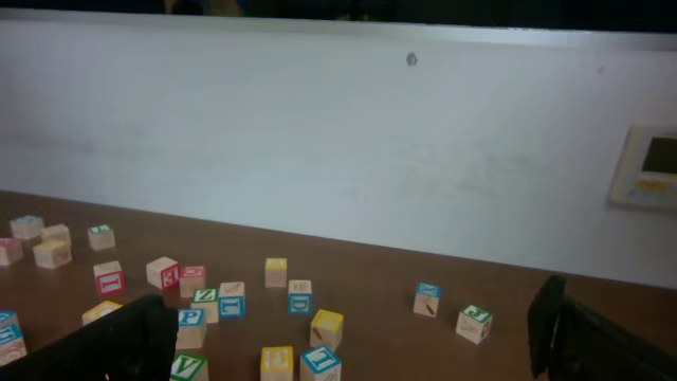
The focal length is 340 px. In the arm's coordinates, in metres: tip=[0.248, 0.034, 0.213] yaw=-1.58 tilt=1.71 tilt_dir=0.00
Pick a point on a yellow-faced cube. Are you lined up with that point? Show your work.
Yellow-faced cube: at (276, 355)
Spot straight below the gripper: below the picture
Error right in the picture ≈ -0.048 m
Error up in the picture ≈ 0.197 m
Picture right, in the arm's axes = (cos(yaw), sin(yaw)) = (cos(-1.58), sin(-1.58)) = (-0.009, -1.000)
Picture up, in the arm's axes = (-sin(yaw), cos(yaw)) = (1.000, -0.009)
Move = error right × picture right + error up × picture up = -0.048 × (-0.009, -1.000) + 0.197 × (1.000, -0.009) = (0.197, 0.046) m
Goal = tip + move = (0.248, 0.034) + (0.197, 0.046) = (0.445, 0.080) m
Length of the move = √(0.197² + 0.046²) = 0.202 m
Lined up (within 0.02 m)? 0.202 ≥ 0.02, so no
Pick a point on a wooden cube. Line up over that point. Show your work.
Wooden cube: at (473, 324)
Spot straight below the gripper: below the picture
Error right in the picture ≈ 0.180 m
Error up in the picture ≈ 0.275 m
Picture right, in the arm's axes = (cos(yaw), sin(yaw)) = (cos(-1.58), sin(-1.58)) = (-0.009, -1.000)
Picture up, in the arm's axes = (-sin(yaw), cos(yaw)) = (1.000, -0.009)
Move = error right × picture right + error up × picture up = 0.180 × (-0.009, -1.000) + 0.275 × (1.000, -0.009) = (0.273, -0.182) m
Goal = tip + move = (0.248, 0.034) + (0.273, -0.182) = (0.521, -0.148) m
Length of the move = √(0.273² + (-0.182)²) = 0.328 m
Already lined up (within 0.02 m)? 0.328 ≥ 0.02, so no
